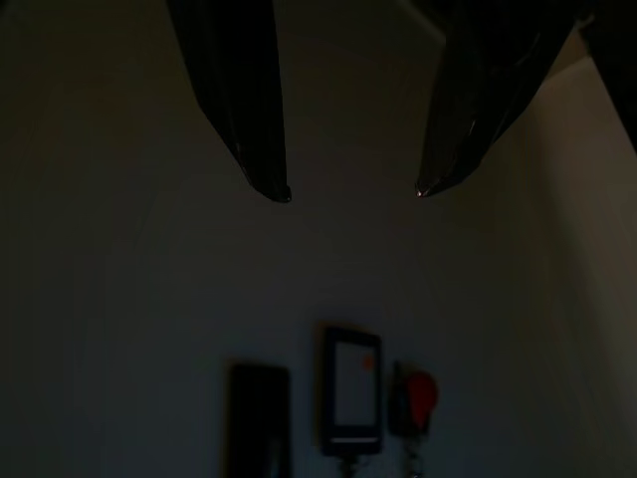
| lens-to-point (x=288, y=374) distance | 295 mm |
| point (x=333, y=398) camera range | 310 mm |
| camera-to-point (x=235, y=135) distance | 78 mm |
